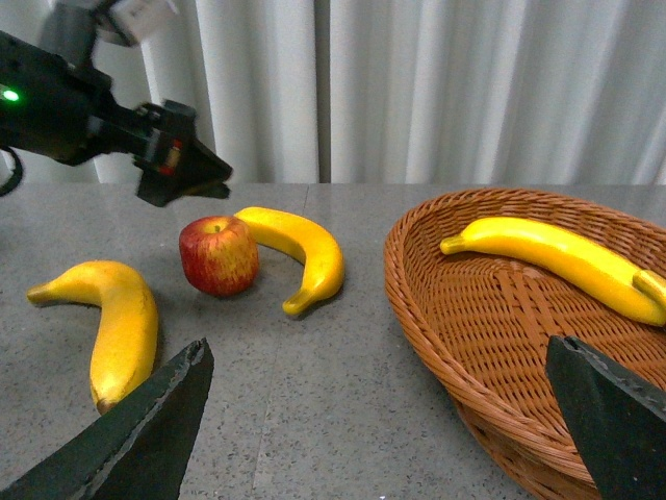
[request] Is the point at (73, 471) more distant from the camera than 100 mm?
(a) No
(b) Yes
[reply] a
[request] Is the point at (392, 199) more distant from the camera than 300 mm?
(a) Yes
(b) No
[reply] a
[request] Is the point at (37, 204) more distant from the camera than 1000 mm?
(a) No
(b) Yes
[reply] a
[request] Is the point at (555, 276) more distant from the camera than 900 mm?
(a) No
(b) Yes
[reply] a
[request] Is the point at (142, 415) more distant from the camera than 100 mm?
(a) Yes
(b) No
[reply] b
